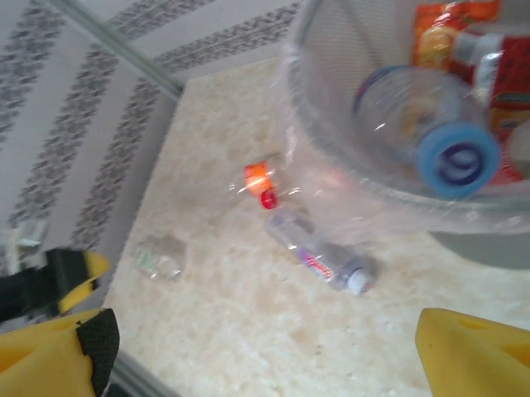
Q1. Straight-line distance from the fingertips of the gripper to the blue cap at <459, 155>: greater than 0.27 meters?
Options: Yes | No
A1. No

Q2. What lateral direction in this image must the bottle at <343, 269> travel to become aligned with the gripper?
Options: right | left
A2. left

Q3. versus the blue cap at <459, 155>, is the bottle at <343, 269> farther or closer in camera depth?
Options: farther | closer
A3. farther

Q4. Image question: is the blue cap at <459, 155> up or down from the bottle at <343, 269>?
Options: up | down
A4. up

